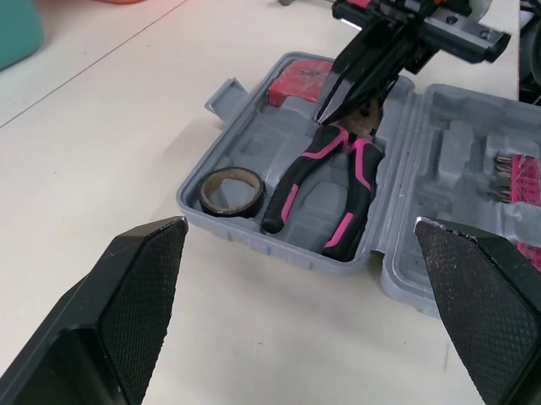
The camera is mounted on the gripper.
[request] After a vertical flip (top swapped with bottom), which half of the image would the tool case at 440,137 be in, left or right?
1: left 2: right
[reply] 2
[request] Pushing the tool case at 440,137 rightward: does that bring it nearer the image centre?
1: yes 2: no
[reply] 2
